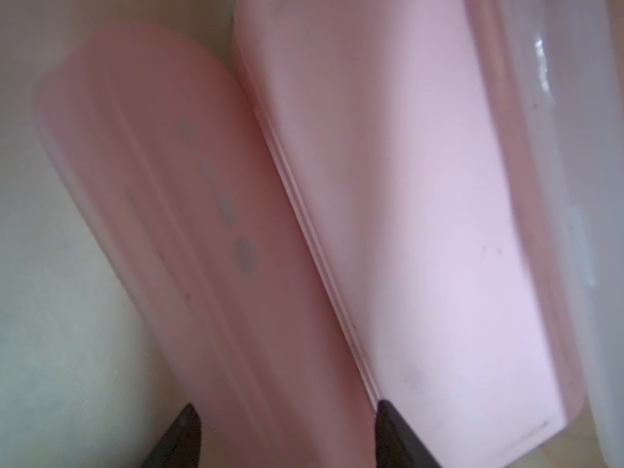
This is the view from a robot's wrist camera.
The depth of the wider pink case seen at (415, 215) is 104 mm.
The depth of point (561, 378) is 133 mm.
The depth of point (426, 163) is 103 mm.
The depth of point (539, 270) is 122 mm.
The depth of point (419, 45) is 97 mm.
The depth of point (490, 465) is 130 mm.
